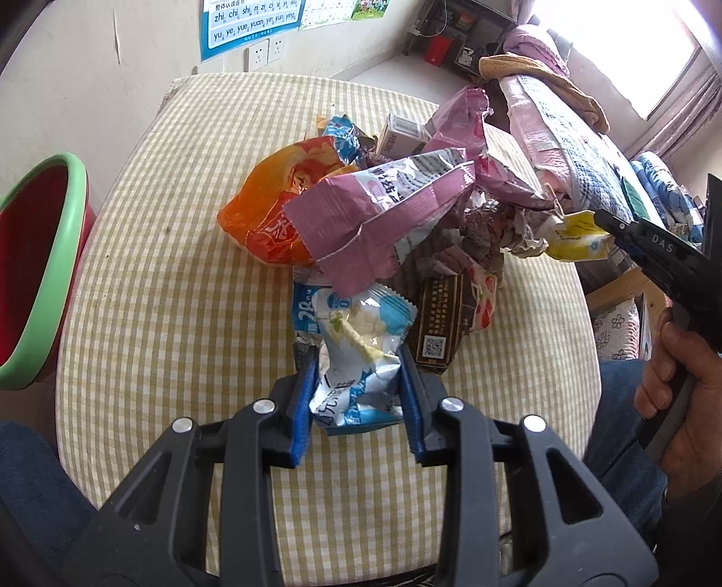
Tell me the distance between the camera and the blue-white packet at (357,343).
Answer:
11.2 centimetres
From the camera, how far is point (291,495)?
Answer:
12.9 centimetres
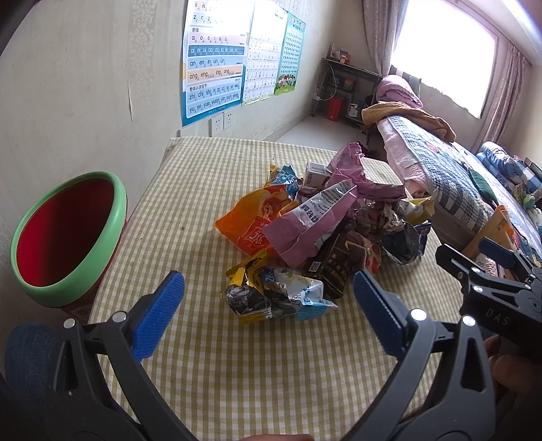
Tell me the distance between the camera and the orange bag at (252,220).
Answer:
24.9 centimetres
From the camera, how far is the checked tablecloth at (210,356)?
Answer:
15.4 centimetres
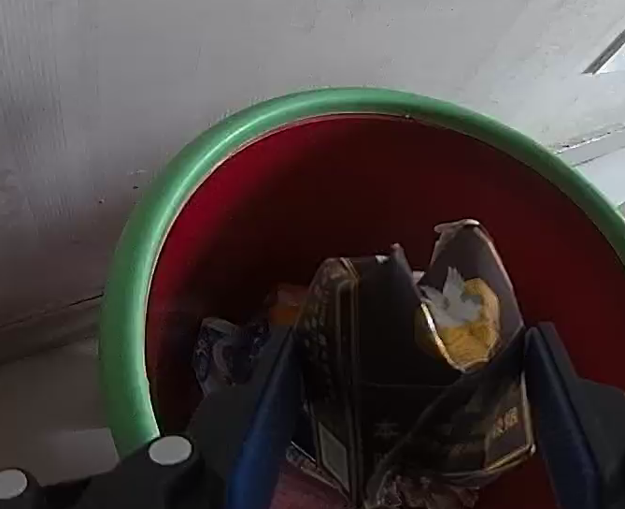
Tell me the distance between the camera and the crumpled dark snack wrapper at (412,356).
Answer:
9.4 centimetres
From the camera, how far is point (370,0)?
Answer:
33.7 centimetres
